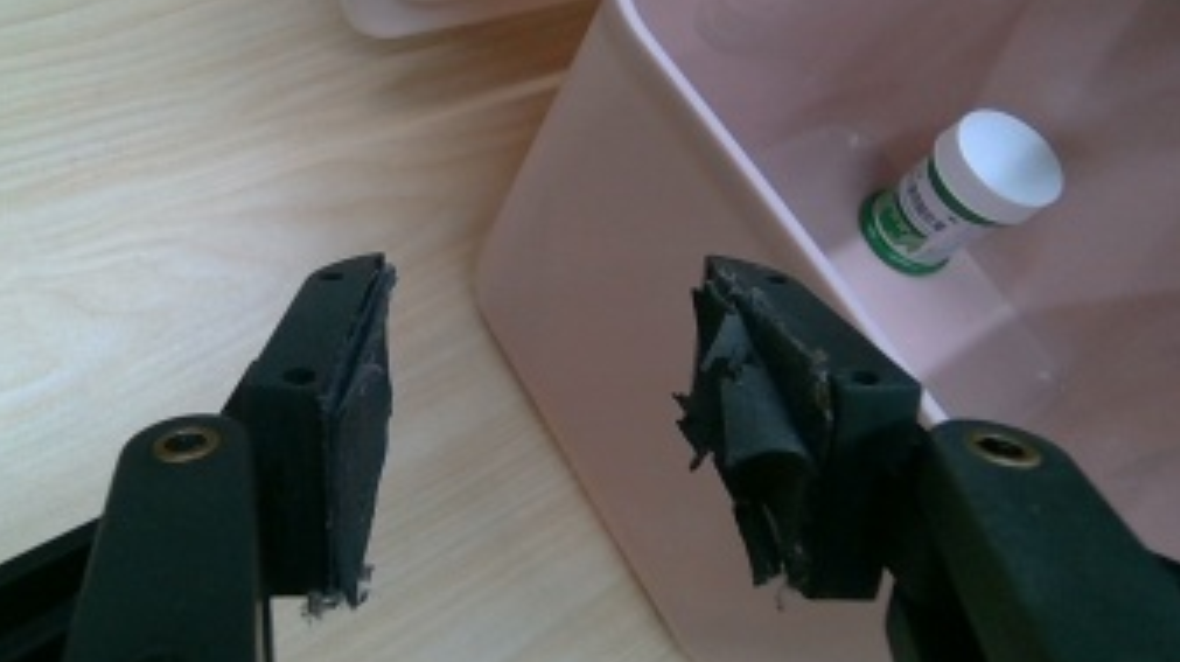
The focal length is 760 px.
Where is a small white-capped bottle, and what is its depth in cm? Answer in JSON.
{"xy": [989, 180], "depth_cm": 25.2}
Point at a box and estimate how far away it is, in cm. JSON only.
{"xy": [831, 15], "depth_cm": 23.5}
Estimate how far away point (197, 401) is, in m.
0.209
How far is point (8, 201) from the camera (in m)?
0.221
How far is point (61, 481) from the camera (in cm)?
19.2
